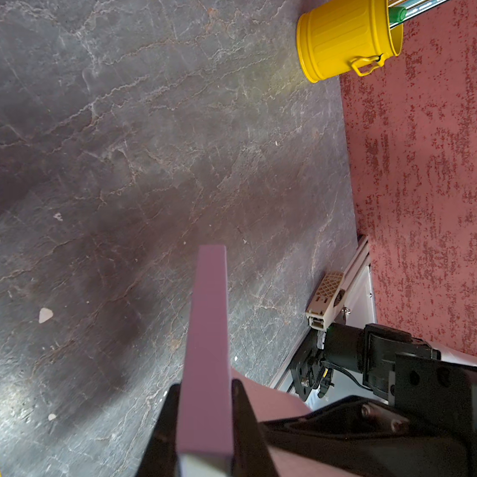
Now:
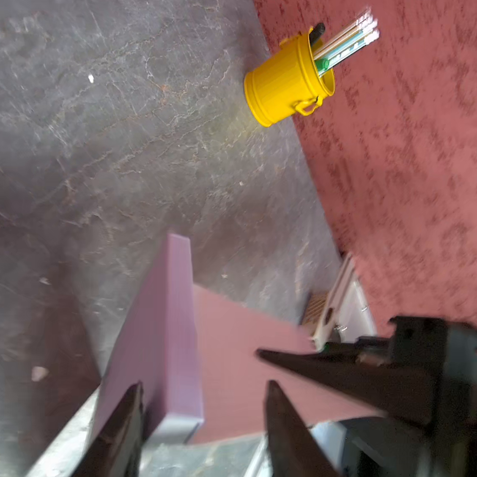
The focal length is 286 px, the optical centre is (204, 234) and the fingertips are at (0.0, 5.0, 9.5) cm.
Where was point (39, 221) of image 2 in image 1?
[57, 147]
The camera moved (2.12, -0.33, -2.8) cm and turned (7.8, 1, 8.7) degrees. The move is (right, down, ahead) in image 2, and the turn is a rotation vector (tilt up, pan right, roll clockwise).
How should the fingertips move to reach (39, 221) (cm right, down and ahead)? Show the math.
In image 1: (57, 147)
Lens distortion: small, but non-square pixels can throw off triangulation
Depth: about 21.7 cm
Right of the camera = (x - centre x) * depth / focal length = (39 - 204) * 21.7 / 286 = -12.5 cm
Down from the camera = (y - centre y) * depth / focal length = (221 - 234) * 21.7 / 286 = -1.0 cm
From the fingertips = (right, down, depth) - fingertips = (-12.5, -1.0, 21.7) - (0.0, 5.0, 9.5) = (-12.5, -6.0, 12.2) cm
Would the fingertips close on that exact spot? no
